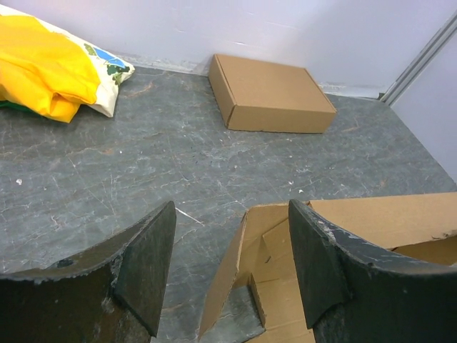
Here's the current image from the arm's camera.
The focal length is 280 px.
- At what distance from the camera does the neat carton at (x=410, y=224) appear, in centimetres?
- about 28.8 centimetres
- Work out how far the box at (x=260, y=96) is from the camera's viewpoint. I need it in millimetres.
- about 586 millimetres
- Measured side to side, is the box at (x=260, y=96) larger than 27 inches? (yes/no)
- no
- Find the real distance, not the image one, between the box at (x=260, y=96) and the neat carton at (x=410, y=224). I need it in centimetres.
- about 38.8 centimetres
